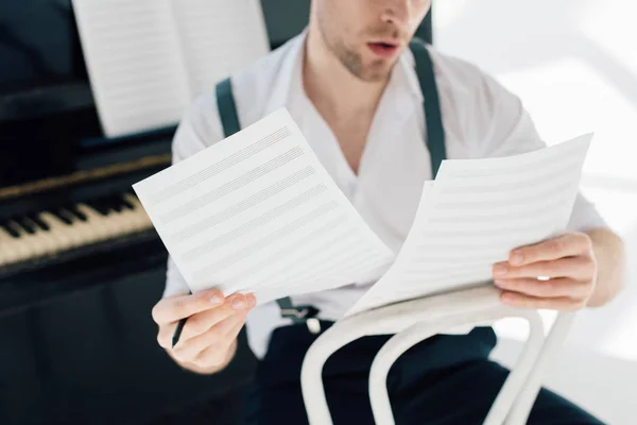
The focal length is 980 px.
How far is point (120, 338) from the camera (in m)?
1.909
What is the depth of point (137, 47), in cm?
179.0
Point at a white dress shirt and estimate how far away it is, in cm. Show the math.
Location: (381, 153)
Endpoints: (174, 159), (531, 121)
Span in pixels = √((531 − 174)² + (159 − 121)²) = 359 px
Real span ≈ 53.9 cm
Distance = focal length × real span / span in pixels = 980 × 53.9 / 359 = 147.1 cm
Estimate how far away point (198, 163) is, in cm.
102.4
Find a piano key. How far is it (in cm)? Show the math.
Location: (115, 219)
Endpoints: (101, 200), (125, 233)
Span in pixels = √((125 − 101)² + (233 − 200)²) = 41 px
Real span ≈ 7.4 cm
Distance = focal length × real span / span in pixels = 980 × 7.4 / 41 = 176.9 cm
